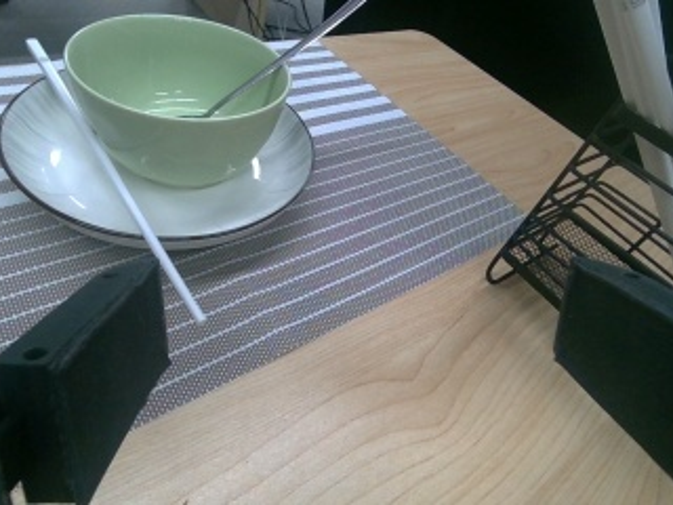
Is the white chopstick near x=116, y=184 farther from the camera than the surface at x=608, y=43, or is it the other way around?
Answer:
The white chopstick near x=116, y=184.
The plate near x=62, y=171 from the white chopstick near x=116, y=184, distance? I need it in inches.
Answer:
Approximately 2.4 in.
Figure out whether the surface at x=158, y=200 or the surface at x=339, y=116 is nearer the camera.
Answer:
The surface at x=158, y=200.
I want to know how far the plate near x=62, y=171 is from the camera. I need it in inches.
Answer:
Approximately 10.2 in.
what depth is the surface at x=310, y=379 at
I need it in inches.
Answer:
Approximately 8.8 in.
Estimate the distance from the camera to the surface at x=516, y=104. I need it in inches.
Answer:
Approximately 19.3 in.
